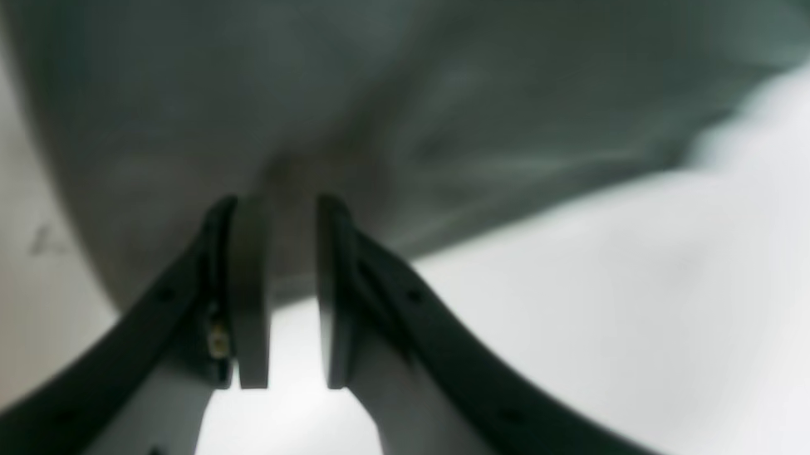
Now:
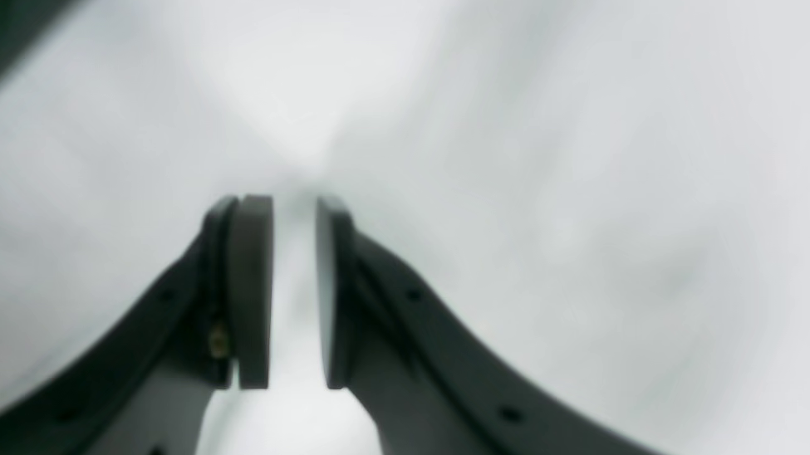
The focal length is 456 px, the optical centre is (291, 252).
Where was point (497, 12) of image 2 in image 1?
out of view
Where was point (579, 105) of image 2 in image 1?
out of view
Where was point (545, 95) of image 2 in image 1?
out of view
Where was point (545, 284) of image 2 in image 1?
out of view
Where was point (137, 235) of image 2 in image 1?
hidden
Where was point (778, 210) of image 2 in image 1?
out of view
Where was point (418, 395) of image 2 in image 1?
on the gripper
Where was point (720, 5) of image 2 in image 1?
out of view
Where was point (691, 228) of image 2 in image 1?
out of view
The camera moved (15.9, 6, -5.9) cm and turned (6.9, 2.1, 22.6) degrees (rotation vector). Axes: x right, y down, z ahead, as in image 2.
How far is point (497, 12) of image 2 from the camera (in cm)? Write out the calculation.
Match in image 1: out of view, so can't triangulate
Depth by eye: about 18.5 cm
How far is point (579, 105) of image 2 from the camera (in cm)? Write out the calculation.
Match in image 1: out of view, so can't triangulate
Depth by eye: about 18.0 cm
